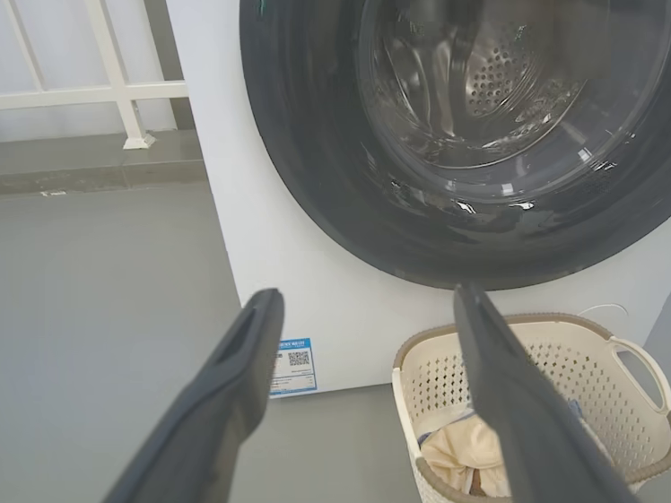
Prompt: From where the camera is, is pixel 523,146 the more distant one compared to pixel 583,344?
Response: No

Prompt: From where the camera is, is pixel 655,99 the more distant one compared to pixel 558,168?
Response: No

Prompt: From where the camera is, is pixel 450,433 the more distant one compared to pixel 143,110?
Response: No

